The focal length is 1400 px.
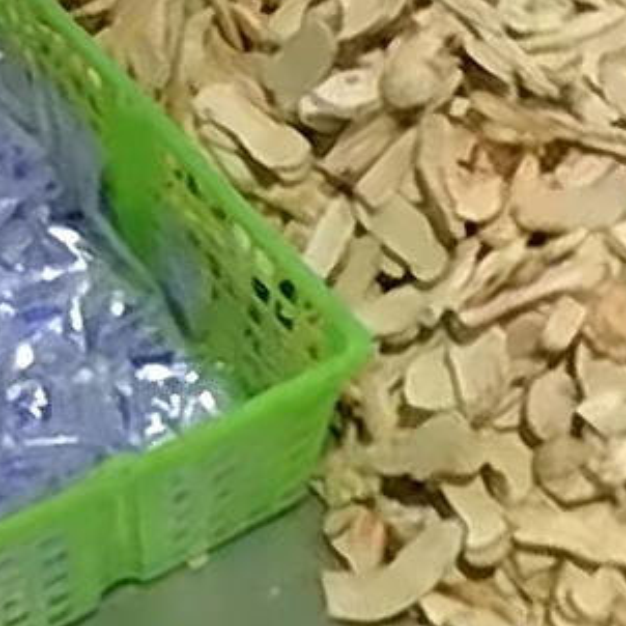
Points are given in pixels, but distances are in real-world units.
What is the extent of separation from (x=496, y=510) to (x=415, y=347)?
0.069 meters

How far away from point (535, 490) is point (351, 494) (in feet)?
0.251

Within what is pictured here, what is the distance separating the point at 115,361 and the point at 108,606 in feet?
0.358

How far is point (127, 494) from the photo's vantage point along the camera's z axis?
0.504 m

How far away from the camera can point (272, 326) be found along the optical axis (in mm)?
595

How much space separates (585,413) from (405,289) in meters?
0.083

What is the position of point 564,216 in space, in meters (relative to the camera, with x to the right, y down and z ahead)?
(0.099, -0.039, 0.570)

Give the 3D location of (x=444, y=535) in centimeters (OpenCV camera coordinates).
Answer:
(5.0, 8.5, 56.2)

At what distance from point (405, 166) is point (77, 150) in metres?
0.175

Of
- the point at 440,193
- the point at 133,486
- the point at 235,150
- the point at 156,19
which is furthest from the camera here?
the point at 156,19

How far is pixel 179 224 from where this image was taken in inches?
25.08

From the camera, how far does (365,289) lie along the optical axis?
58.9 centimetres

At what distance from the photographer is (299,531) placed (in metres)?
0.599

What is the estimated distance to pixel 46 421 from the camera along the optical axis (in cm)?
59.5

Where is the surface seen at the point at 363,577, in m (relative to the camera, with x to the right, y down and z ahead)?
(0.019, 0.103, 0.574)

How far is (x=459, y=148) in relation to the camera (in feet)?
1.914

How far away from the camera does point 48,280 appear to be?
0.639 metres

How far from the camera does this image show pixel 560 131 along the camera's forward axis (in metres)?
0.601

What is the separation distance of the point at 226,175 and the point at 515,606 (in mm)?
221

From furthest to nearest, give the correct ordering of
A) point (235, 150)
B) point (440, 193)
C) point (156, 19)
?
point (156, 19) → point (235, 150) → point (440, 193)

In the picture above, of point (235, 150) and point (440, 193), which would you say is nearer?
point (440, 193)

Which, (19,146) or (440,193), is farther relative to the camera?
(19,146)

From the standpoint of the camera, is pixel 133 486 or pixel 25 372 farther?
pixel 25 372
